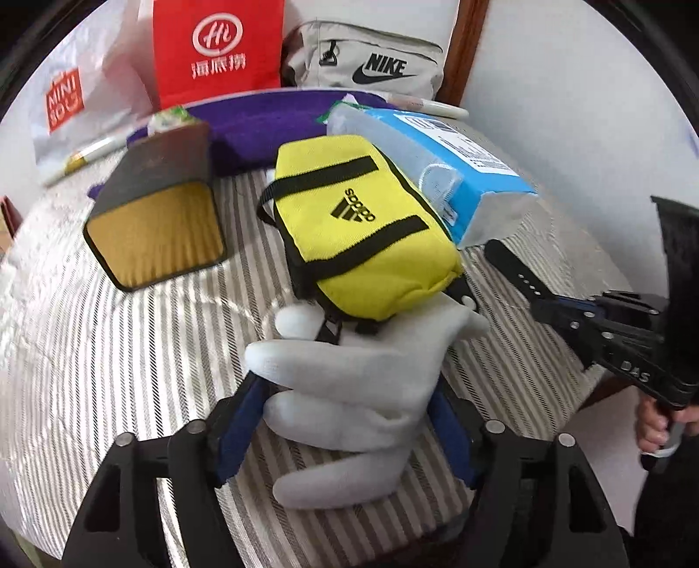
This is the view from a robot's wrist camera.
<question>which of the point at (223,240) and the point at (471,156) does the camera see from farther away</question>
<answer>point at (471,156)</answer>
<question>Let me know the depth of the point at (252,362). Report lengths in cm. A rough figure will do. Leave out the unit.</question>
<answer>10</answer>
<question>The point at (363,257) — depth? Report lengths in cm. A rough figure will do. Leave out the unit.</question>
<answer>11</answer>
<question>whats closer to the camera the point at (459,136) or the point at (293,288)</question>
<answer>point at (293,288)</answer>
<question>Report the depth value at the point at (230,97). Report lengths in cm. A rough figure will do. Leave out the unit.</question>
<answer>29</answer>
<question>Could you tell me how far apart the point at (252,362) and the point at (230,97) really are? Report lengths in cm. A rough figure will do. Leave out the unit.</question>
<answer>41</answer>
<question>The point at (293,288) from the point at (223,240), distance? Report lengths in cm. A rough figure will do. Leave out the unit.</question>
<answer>5</answer>
